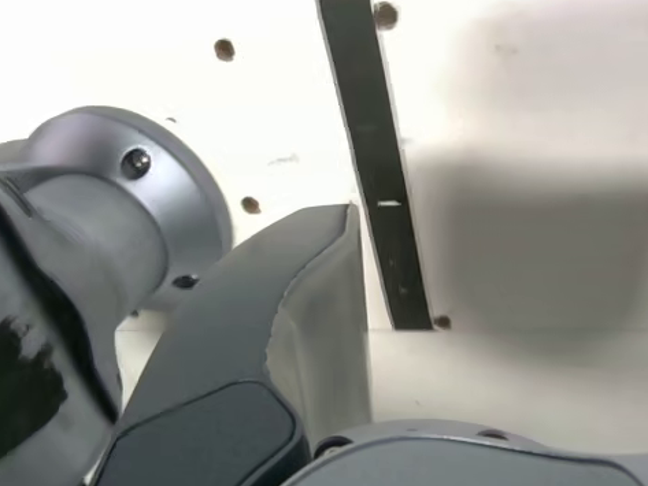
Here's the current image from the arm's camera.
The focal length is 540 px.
Q: Not the pixel distance, the real one: how far is the strip at (374, 156) from the spot at pixel (60, 145)? Tell me briefly.
A: Close to 137 millimeters.
Q: Next: the strip at (374, 156) or the spot at pixel (592, 30), which is closer to the camera? Tell me briefly.
A: the spot at pixel (592, 30)
Q: How far from the camera would you say the spot at pixel (60, 145) is? Tell me briefly.
A: Somewhere near 238 millimeters.
Q: Along the viewing direction, how far away is the spot at pixel (277, 59)? Tell me briefly.
A: Around 205 millimeters.
